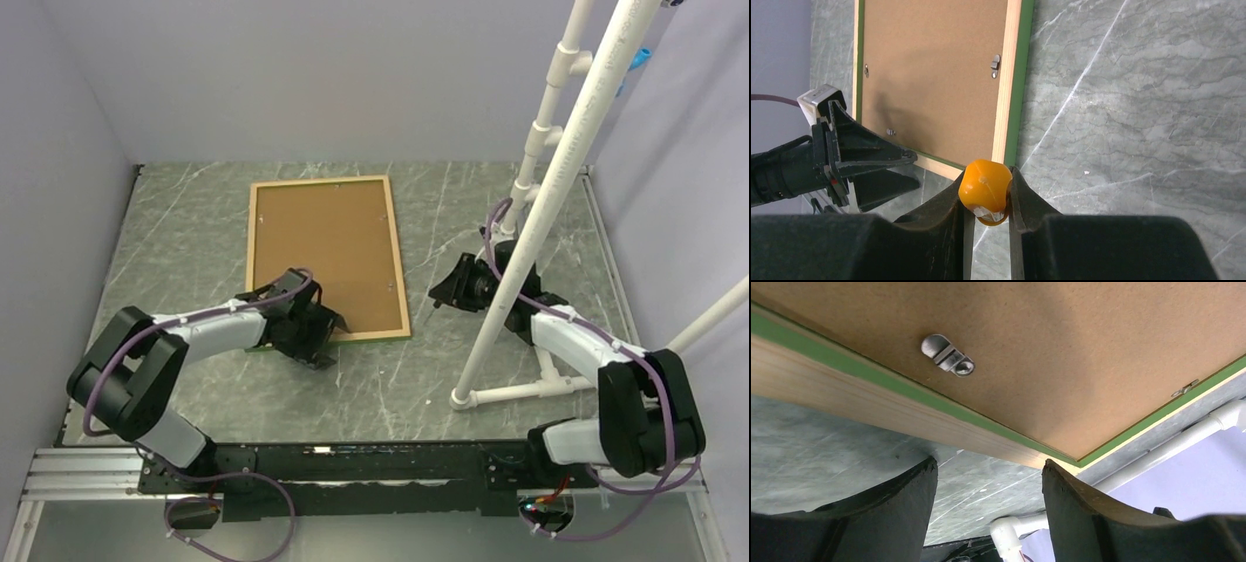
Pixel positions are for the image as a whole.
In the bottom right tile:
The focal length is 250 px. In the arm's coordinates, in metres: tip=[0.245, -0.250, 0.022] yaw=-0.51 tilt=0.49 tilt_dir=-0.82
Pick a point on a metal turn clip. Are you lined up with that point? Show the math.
Metal turn clip: at (946, 355)
Where the gripper would land: (987, 453)
Offset right in the image ≈ -0.011 m
Offset up in the image ≈ 0.082 m
Image right, in the arm's axes = (cos(yaw), sin(yaw)) = (cos(-0.51), sin(-0.51)) = (0.873, -0.488)
Image up, in the arm's axes = (-sin(yaw), cos(yaw)) = (0.488, 0.873)
Move = offset right × image right + offset up × image up = -0.011 × (0.873, -0.488) + 0.082 × (0.488, 0.873) = (0.030, 0.077) m
Target = tip + move = (0.245, -0.250) + (0.030, 0.077) = (0.275, -0.173) m
Length of the move = √(0.030² + 0.077²) = 0.083 m
Lined up (within 0.02 m)? 0.083 ≥ 0.02, so no
